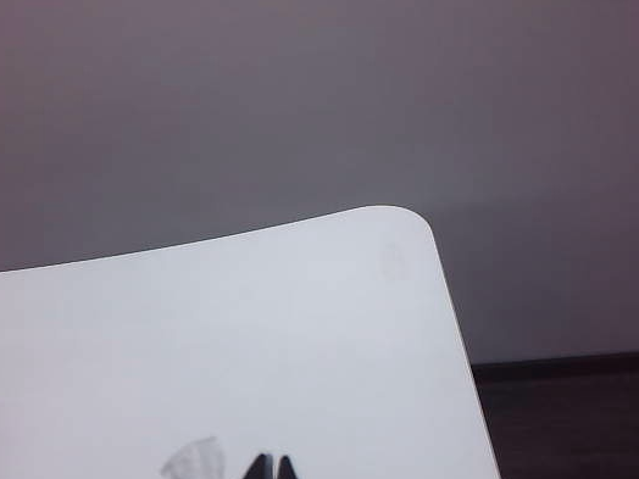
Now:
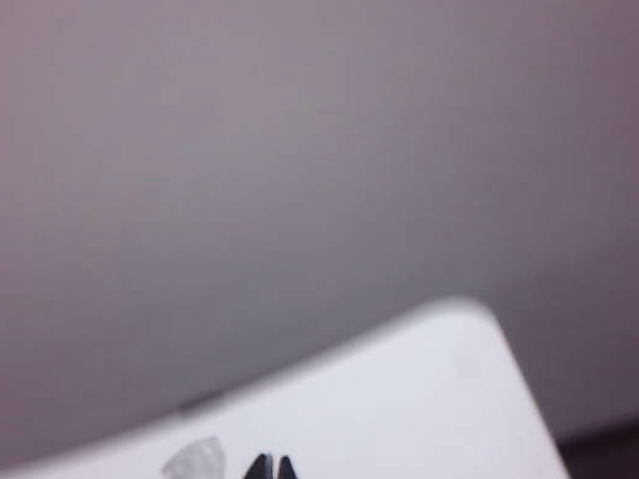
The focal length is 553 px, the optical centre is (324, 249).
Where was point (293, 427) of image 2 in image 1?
[200, 289]
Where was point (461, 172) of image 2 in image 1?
[431, 79]
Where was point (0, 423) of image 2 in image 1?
out of view
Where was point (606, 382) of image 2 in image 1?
[507, 324]
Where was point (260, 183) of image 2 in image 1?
[214, 34]
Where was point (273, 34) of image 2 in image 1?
out of view
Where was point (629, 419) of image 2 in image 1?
[517, 363]
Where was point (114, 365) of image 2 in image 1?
[12, 204]
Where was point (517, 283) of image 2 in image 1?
[454, 211]
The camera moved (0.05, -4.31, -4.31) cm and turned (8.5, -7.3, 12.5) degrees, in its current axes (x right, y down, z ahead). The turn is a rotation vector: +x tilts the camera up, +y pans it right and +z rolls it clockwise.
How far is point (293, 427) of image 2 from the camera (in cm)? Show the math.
Same point in image 1: (200, 289)
Lens distortion: small
Corrected for the turn = (200, 289) rotated by (-8.5, 7.3, -12.5) degrees = (290, 390)
Shift in y = 390 - 427 = -37 px
Pixels from centre = 390 - 249 = 141 px
Depth = (focal length * move down - pixels from centre * move ahead) / shift = (553 * (-4.31) - 141 * (-4.31)) / (-37) = (-2383.43 - (-607.71)) / (-37) = -1775.72 / (-37) = 48.0 cm
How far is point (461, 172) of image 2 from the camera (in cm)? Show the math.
Same point in image 1: (431, 79)
Lens distortion: small
Corrected for the turn = (431, 79) rotated by (-8.5, 7.3, -12.5) degrees = (470, 135)
Shift in y = 135 - 172 = -37 px
Pixels from centre = 135 - 249 = -114 px
Depth = (focal length * move down - pixels from centre * move ahead) / shift = (553 * (-4.31) - (-114) * (-4.31)) / (-37) = (-2383.43 - 491.34) / (-37) = -2874.77 / (-37) = 77.7 cm
